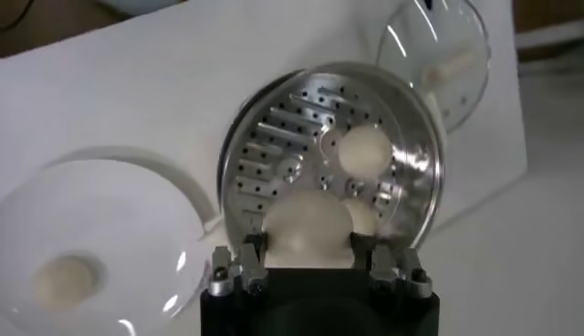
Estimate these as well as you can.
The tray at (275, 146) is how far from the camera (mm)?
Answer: Roughly 397 millimetres.
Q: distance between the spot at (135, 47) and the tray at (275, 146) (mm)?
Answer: Roughly 271 millimetres.
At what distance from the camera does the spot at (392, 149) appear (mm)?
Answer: Roughly 458 millimetres.
